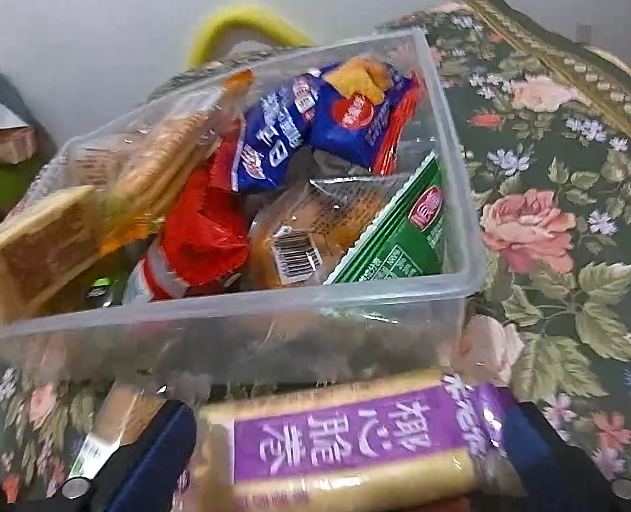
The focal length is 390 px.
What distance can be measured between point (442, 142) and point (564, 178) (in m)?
0.106

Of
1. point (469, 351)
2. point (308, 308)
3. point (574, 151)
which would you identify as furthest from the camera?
point (574, 151)

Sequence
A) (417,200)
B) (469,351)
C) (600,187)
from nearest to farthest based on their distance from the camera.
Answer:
(417,200) < (469,351) < (600,187)

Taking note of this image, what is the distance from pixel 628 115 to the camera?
0.179 meters

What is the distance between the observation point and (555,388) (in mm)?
110

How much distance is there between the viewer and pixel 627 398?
0.096m

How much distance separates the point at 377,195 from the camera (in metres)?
0.140

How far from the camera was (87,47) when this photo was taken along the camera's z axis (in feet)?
3.524

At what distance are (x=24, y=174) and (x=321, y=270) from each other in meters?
1.574

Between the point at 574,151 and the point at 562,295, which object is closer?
the point at 562,295

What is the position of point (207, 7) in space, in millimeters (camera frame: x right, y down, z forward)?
(-364, -817, 1053)

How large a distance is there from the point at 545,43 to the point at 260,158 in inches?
12.66

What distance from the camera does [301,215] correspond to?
13.9 cm

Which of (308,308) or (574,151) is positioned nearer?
(308,308)

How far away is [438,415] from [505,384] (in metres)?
0.033

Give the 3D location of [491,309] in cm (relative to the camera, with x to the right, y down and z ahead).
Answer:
(6.9, 2.0, 14.2)

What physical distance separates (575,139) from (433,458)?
195 mm

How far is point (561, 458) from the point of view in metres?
0.063

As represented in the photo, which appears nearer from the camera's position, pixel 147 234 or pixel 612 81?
pixel 147 234

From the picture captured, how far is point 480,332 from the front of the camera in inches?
5.42

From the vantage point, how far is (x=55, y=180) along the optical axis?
0.733 feet

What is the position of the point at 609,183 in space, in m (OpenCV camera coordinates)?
(0.147, -0.042, 0.155)

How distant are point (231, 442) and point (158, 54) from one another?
1394 millimetres
